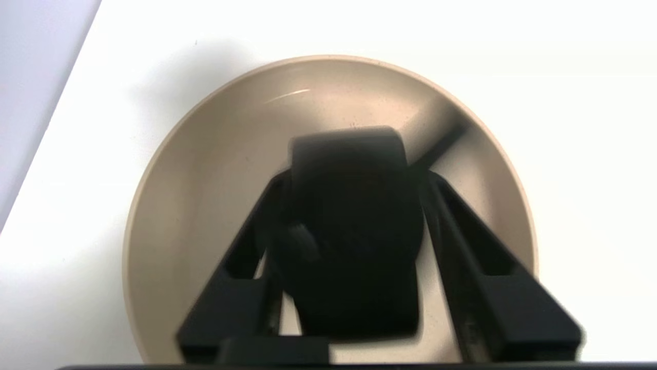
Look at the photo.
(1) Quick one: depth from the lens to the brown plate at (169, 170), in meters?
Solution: It's about 0.19 meters away.
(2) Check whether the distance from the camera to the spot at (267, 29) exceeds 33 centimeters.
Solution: no
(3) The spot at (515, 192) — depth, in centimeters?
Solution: Estimated at 17 centimeters.
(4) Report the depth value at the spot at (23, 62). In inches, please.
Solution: 8 inches, roughly.
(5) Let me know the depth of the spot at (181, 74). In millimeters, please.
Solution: Roughly 236 millimeters.
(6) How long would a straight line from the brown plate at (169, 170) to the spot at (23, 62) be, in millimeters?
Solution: Somewhere around 126 millimeters.
